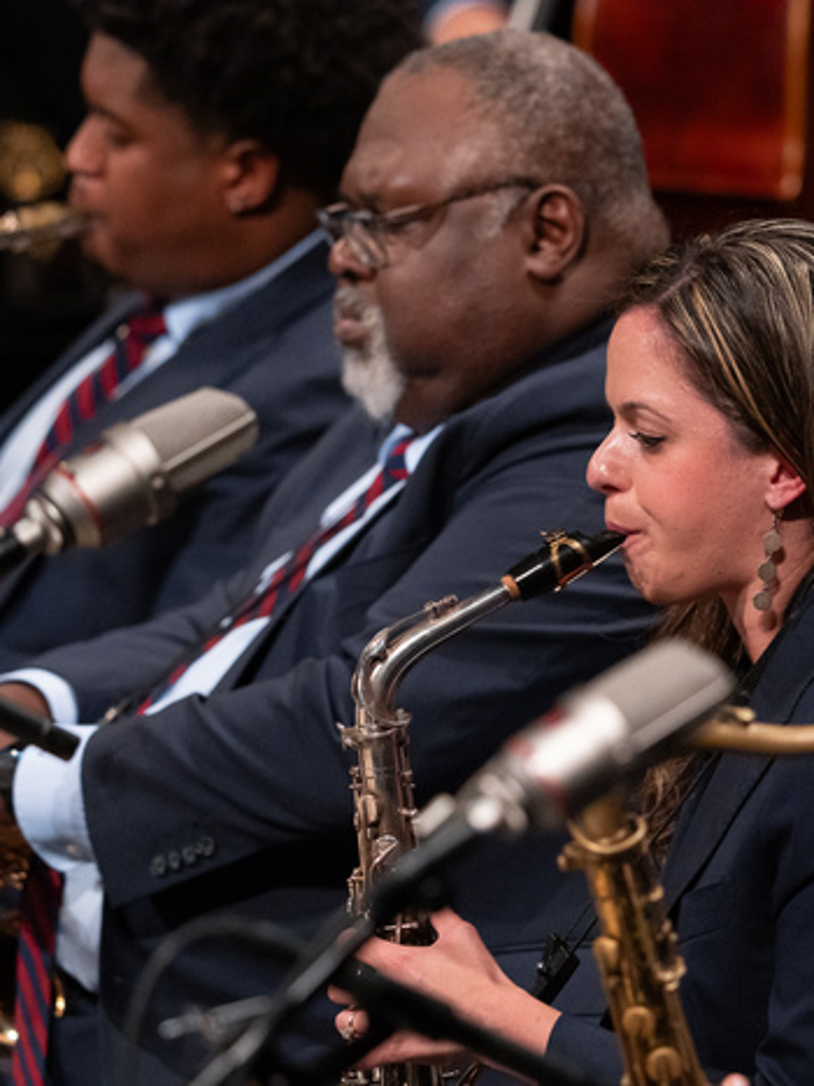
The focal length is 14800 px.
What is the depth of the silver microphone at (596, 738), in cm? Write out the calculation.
Opposite edges: (430, 838), (683, 641)
Actual size across the view ≈ 16.7 cm
Apparent size = √((683 - 430)² + (838 - 641)²) = 321 px
Depth = focal length · actual size / apparent size = 14800 · 16.7 / 321 = 770.0 cm
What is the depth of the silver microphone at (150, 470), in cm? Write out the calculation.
Opposite edges: (28, 549), (240, 396)
Actual size across the view ≈ 14.5 cm
Apparent size = √((240 - 28)² + (549 - 396)²) = 261 px
Depth = focal length · actual size / apparent size = 14800 · 14.5 / 261 = 822.2 cm
